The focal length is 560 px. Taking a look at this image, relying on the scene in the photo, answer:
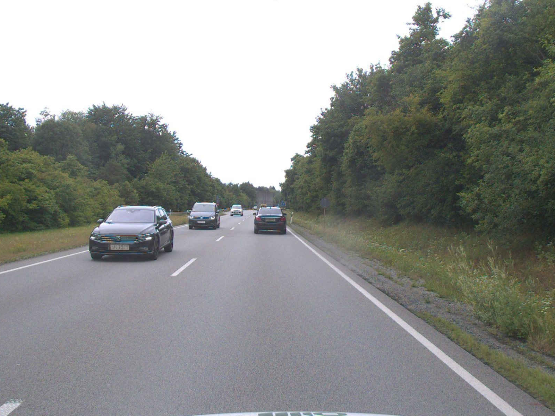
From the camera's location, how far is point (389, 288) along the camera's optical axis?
10741 mm

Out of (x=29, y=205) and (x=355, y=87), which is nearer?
(x=29, y=205)

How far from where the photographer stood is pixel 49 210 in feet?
134

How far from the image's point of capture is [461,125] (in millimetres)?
18185

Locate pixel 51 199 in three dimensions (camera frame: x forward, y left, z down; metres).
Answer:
(41.52, 16.80, -0.61)

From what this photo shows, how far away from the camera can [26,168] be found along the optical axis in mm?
41940

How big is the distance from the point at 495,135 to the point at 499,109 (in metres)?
2.08

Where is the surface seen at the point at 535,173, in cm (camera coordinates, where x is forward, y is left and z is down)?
(1347, -617, -79)

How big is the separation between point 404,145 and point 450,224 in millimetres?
4746

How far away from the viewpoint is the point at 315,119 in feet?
154

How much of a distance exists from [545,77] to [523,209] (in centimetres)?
311

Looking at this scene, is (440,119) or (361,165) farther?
(361,165)

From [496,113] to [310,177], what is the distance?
50.9m

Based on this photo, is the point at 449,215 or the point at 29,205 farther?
the point at 29,205

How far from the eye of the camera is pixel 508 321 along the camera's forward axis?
6912mm

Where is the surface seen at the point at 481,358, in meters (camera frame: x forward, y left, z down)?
(5.72, -2.07, 1.46)

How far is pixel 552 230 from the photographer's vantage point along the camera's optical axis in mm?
14804

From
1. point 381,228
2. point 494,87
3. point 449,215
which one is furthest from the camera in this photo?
point 381,228

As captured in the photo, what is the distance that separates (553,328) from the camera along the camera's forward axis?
653 cm

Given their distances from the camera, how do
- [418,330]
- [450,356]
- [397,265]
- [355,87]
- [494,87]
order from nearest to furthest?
[450,356] → [418,330] → [397,265] → [494,87] → [355,87]

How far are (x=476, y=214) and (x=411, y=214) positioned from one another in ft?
40.5

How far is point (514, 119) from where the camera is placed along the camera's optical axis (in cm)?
1555

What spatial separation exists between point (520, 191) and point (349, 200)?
93.3 ft
